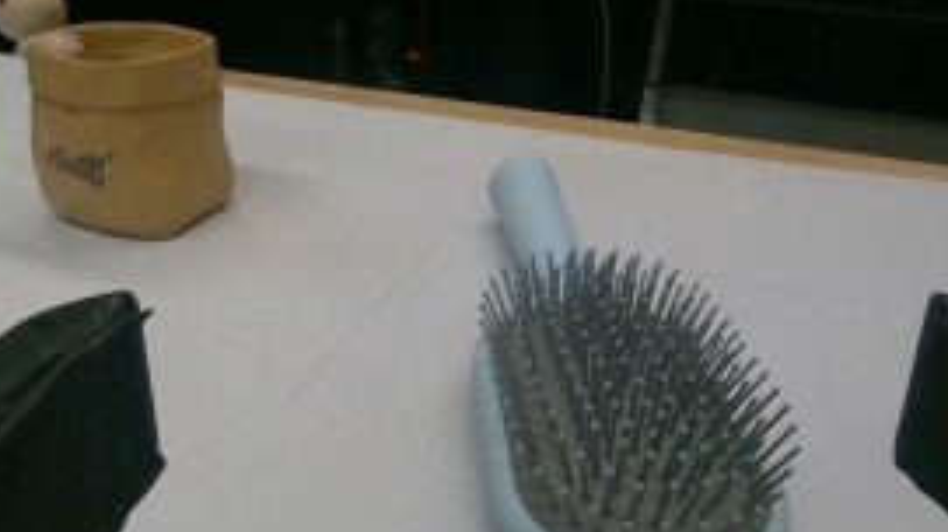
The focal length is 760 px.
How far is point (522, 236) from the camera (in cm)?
30.2
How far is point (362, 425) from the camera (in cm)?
22.6
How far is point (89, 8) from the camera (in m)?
1.43
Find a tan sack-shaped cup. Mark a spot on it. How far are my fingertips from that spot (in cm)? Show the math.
Where the fingertips would meet: at (520, 341), depth ≈ 11.2 cm
Tan sack-shaped cup: at (131, 131), depth ≈ 30.3 cm
Forward = object depth − fingertip depth = 30.3 − 11.2 = 19.1 cm
Right of the fingertips ≈ -14.0 cm
Down from the fingertips ≈ -7.3 cm
Distance = √(forward² + right² + down²) = √(19.1² + (-14.0)² + (-7.3)²) = 24.8 cm
